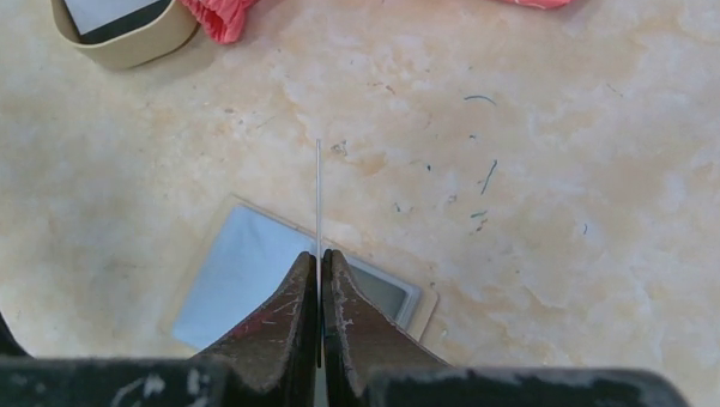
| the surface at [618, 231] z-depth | 32.5 centimeters |
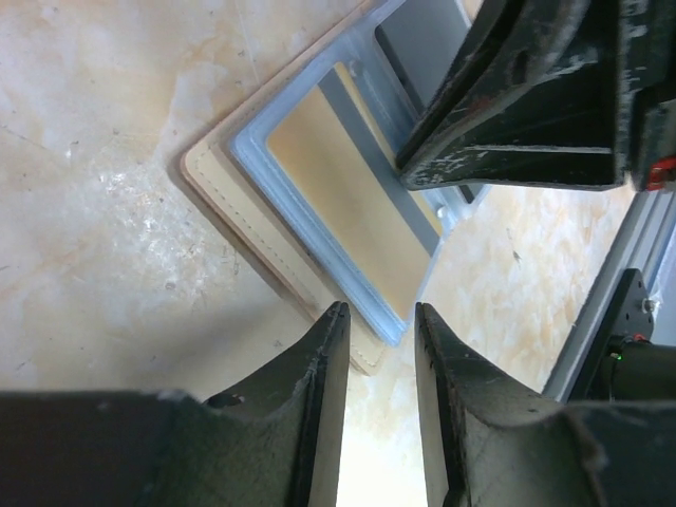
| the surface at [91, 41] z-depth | 12.2 centimeters |
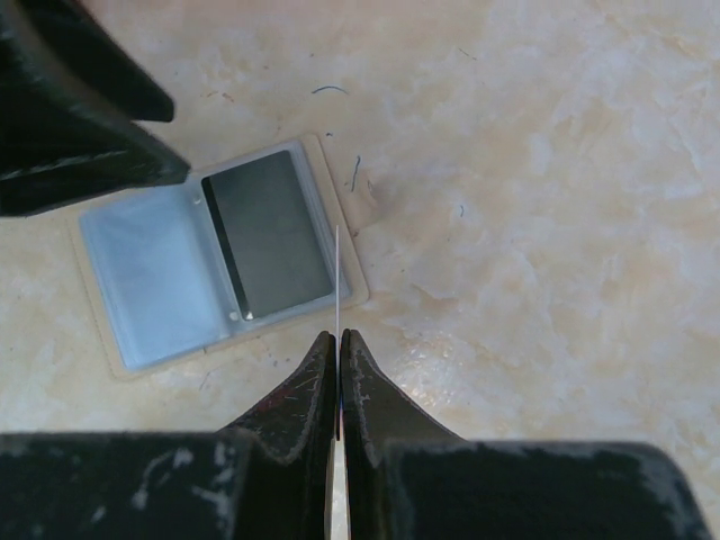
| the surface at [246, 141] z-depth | 29.0 centimeters |
